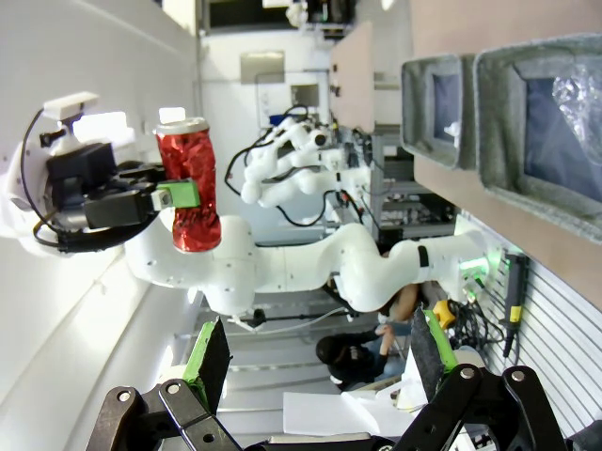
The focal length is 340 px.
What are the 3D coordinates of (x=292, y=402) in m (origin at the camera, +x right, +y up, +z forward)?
(-0.027, -0.607, 1.157)

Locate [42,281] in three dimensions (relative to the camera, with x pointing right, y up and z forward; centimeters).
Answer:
(-141.5, -25.0, 151.3)

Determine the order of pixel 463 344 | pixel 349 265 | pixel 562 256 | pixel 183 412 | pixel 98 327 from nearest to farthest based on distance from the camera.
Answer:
1. pixel 183 412
2. pixel 562 256
3. pixel 349 265
4. pixel 463 344
5. pixel 98 327

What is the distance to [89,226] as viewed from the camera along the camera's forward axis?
0.274 metres

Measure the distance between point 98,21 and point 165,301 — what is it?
275.9 centimetres

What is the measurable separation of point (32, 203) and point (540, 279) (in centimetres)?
86.9

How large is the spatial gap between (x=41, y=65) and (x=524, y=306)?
2557 millimetres

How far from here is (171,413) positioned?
0.086 metres

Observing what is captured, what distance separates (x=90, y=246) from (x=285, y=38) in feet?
19.694

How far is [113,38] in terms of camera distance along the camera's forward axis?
7.779ft

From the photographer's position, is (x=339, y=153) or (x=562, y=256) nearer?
(x=562, y=256)

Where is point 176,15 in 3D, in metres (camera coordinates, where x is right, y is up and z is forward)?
(-1.984, 3.557, 4.496)

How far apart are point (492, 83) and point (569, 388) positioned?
1.950 feet

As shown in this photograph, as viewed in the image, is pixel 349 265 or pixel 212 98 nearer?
pixel 349 265

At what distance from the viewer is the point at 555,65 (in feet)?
1.102

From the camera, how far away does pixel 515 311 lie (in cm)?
66.3

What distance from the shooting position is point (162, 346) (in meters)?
3.078

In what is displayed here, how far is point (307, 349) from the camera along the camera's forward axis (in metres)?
4.479

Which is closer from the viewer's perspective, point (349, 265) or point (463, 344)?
point (349, 265)

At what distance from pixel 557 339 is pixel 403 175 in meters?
1.661

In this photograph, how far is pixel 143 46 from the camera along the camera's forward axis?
10.012 feet

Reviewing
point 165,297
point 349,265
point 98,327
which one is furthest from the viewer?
point 165,297

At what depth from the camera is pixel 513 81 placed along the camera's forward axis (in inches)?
17.01
